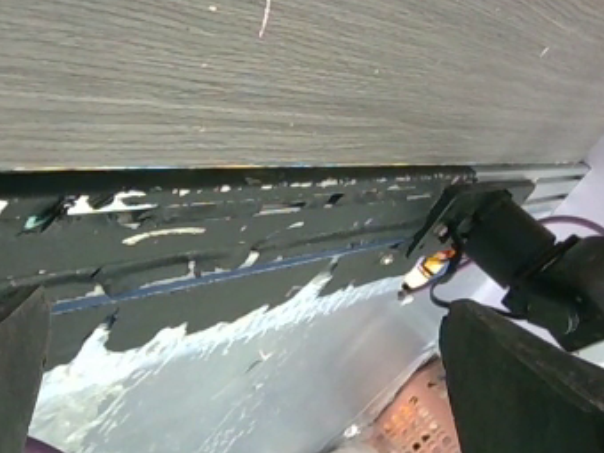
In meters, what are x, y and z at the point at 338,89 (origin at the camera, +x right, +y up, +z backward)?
(0.016, 0.063, -0.321)

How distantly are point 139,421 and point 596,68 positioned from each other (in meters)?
0.453

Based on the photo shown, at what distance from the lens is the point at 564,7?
0.441 metres

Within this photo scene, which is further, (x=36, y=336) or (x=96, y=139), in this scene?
(x=96, y=139)

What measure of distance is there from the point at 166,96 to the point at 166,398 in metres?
0.244

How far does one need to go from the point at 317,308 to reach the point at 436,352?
1.726 ft

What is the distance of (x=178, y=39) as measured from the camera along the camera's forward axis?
0.227 metres

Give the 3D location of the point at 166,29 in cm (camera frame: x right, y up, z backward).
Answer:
(-4.4, 6.3, -22.0)

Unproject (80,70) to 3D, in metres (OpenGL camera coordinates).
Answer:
(-0.067, 0.048, -0.206)

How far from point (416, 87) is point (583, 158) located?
1.630 feet

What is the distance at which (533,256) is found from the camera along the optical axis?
1.882ft

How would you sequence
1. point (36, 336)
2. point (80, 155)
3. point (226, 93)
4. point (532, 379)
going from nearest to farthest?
point (532, 379) → point (36, 336) → point (80, 155) → point (226, 93)

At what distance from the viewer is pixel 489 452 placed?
0.120 metres

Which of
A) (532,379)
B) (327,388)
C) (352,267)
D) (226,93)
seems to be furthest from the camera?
(327,388)

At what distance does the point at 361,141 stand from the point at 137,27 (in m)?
0.185

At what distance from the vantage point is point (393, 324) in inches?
27.83

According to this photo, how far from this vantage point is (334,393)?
0.749 m

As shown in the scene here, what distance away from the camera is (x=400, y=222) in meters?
0.512

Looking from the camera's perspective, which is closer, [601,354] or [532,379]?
[532,379]

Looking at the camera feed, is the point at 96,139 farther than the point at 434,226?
No

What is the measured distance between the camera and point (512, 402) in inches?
4.35

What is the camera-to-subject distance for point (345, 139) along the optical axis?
1.184 ft

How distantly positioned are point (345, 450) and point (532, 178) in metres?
0.470
